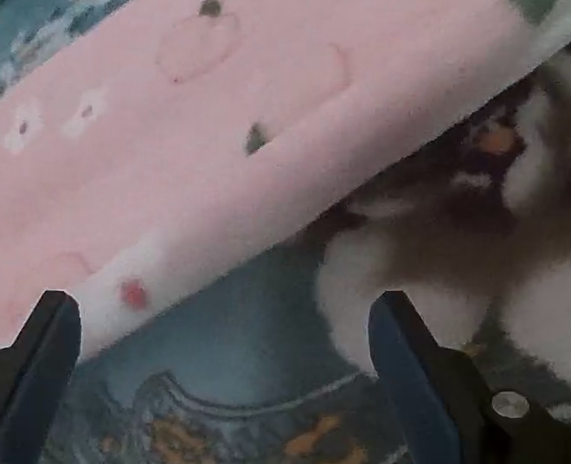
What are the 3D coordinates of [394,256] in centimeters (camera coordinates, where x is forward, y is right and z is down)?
(15.4, 3.2, 0.8)

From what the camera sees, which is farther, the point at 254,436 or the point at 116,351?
the point at 116,351

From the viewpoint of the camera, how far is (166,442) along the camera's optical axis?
0.159 m

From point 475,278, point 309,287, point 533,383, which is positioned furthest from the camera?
point 309,287

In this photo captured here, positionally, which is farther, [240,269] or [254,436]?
[240,269]

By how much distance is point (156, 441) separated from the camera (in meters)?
0.162

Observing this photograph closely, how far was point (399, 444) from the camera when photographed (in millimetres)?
128

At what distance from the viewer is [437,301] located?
141mm

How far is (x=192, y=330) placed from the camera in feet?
0.576

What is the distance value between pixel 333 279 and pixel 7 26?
516mm

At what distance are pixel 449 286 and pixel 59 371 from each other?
0.101m

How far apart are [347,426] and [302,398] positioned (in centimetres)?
1.6

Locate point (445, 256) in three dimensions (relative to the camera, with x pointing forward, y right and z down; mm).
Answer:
(146, 45, 8)

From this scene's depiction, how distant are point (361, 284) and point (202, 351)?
0.056m

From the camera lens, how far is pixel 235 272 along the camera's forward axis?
0.179 m

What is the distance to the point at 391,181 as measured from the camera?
16.5 centimetres

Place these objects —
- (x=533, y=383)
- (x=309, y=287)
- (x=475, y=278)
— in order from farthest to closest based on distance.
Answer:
(x=309, y=287)
(x=475, y=278)
(x=533, y=383)

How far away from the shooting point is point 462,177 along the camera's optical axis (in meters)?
0.153

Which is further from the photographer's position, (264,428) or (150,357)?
(150,357)

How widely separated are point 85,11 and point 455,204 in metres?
0.360

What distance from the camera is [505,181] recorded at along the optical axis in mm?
145

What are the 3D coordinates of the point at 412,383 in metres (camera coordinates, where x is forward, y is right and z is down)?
(0.094, 0.024, 0.028)

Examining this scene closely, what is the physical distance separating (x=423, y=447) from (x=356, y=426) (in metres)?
0.052
